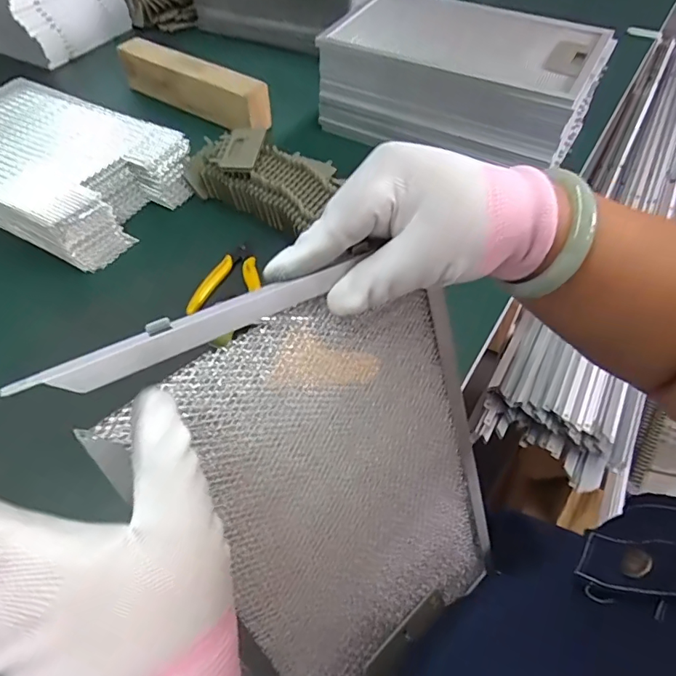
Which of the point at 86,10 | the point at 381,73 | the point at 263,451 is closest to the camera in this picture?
the point at 263,451

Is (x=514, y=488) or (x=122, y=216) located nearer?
(x=122, y=216)

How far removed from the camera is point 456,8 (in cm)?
69.0

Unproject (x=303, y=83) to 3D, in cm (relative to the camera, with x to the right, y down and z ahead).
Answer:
(-6.5, -48.3, 91.1)

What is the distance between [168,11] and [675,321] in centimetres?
104.8

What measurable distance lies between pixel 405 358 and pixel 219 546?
15.9cm

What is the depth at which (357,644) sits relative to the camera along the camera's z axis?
13.72 inches

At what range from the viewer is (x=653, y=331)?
0.956 ft

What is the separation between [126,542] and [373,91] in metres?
0.627

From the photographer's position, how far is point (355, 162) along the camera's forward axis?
766mm

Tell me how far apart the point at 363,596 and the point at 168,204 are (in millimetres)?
505

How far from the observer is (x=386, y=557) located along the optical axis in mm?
347

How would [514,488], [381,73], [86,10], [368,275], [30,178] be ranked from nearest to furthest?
[368,275]
[30,178]
[381,73]
[514,488]
[86,10]

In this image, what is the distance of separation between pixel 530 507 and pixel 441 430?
47.4 cm

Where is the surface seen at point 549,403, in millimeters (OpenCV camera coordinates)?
(250, 77, 567)

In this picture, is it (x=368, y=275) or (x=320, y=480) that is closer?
(x=368, y=275)

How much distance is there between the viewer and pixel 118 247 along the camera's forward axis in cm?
57.0

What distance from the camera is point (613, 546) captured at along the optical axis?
0.232 meters

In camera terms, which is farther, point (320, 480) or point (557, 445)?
point (557, 445)

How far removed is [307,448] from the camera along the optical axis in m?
0.276

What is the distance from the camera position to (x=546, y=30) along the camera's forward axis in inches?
25.38

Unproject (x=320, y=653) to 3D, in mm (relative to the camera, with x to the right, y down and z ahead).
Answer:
(-12, 212, 324)

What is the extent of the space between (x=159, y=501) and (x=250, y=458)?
0.291ft
